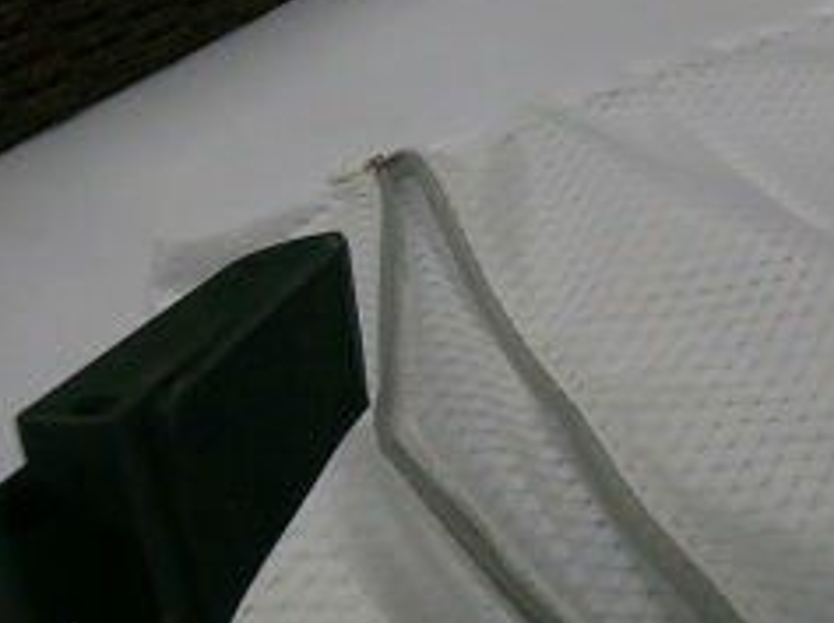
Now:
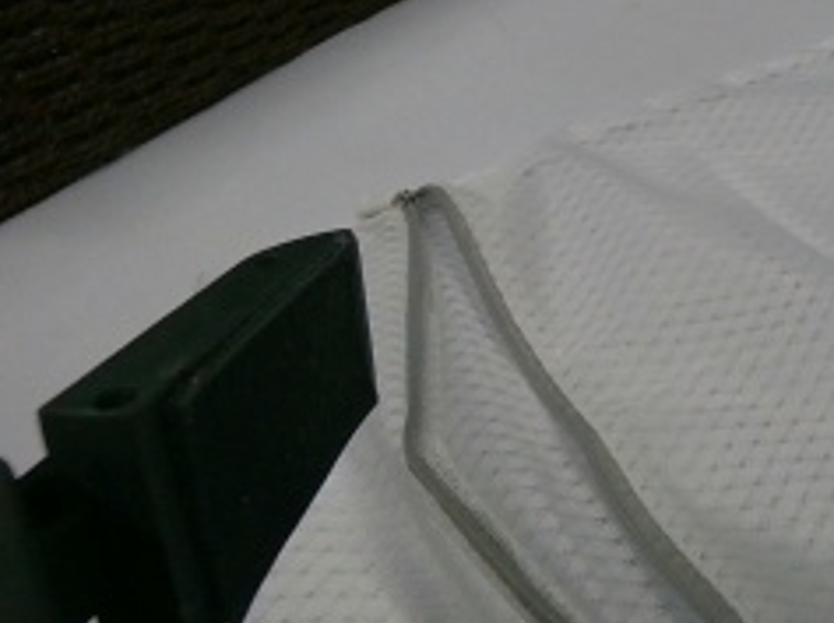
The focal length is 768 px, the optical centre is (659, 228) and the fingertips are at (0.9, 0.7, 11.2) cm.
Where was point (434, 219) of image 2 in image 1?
[409, 186]
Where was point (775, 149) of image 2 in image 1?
[765, 118]
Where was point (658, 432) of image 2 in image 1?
[643, 410]
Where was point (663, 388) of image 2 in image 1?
[649, 365]
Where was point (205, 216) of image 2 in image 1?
[165, 179]
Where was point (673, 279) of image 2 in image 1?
[660, 251]
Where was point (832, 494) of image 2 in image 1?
[824, 475]
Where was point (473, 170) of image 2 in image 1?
[451, 135]
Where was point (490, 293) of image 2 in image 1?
[468, 264]
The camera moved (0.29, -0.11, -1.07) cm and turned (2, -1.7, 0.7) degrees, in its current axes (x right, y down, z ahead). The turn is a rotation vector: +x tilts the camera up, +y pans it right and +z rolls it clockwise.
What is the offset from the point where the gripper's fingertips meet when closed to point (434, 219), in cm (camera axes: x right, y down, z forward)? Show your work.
In image 1: (409, 186)
Lens distortion: small
Without the rotation = (409, 186) rotated by (-2, 1.7, -0.7) degrees = (434, 216)
Shift in y = 216 − 219 = -3 px, too small to triangulate
Depth by eye ≈ 27.8 cm
Right of the camera = (x − centre x) × depth ÷ focal length = (434 − 659) × 27.8 ÷ 768 = -8.1 cm
Down from the camera = (y − centre y) × depth ÷ focal length = (219 − 228) × 27.8 ÷ 768 = -0.3 cm
Offset = (right, down, depth) − fingertips = (-8.1, -0.3, 27.8) − (0.9, 0.7, 11.2) = (-9.0, -1.0, 16.6) cm
Between the fingers? no
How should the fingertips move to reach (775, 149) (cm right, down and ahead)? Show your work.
In image 1: (765, 118)
Lens distortion: small
Without the rotation = (765, 118) rotated by (-2, 1.7, -0.7) degrees = (787, 143)
Shift in x = 787 − 775 = 12 px
Pixels from centre = 787 − 659 = 128 px
Depth = (focal length × move right − pixels from centre × move ahead) ÷ shift = (768 × 0.29 − 128 × (-1.07)) ÷ 12 = (222.72 − (-136.96)) ÷ 12 = 359.68 ÷ 12 = 30.0 cm
Right of the camera = (x − centre x) × depth ÷ focal length = (775 − 659) × 30.0 ÷ 768 = 4.5 cm
Down from the camera = (y − centre y) × depth ÷ focal length = (149 − 228) × 30.0 ÷ 768 = -3.1 cm
Offset = (right, down, depth) − fingertips = (4.5, -3.1, 30.0) − (0.9, 0.7, 11.2) = (3.6, -3.8, 18.8) cm
Between the fingers? no
